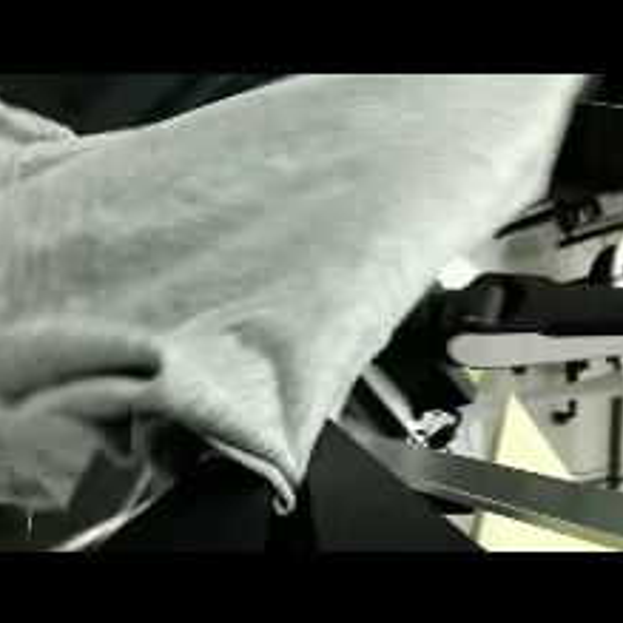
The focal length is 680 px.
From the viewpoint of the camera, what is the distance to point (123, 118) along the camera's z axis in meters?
0.574

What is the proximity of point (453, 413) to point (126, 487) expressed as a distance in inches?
17.15

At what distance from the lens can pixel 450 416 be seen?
830mm

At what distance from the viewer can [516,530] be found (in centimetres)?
89.6

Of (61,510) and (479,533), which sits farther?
(479,533)

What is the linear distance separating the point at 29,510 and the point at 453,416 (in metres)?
0.519

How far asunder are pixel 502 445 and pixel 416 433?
17.7cm

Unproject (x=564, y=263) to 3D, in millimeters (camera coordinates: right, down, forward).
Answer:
(1262, -241, 3457)

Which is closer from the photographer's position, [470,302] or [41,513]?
[41,513]

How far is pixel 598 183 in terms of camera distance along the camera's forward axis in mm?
1542

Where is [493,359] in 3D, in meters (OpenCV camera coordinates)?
(0.187, 0.050, 0.709)

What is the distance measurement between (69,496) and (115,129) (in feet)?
0.974

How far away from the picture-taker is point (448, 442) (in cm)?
83.7

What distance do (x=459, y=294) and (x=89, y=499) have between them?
0.426 m

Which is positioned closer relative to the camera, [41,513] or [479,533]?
[41,513]

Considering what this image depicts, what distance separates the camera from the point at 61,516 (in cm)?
47.1

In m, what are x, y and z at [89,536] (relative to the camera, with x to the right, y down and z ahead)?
(-0.160, 0.162, 0.484)

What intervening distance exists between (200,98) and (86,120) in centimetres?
13.8

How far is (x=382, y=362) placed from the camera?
76.6 centimetres

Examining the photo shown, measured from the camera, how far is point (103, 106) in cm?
56.1

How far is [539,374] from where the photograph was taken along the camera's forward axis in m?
2.789
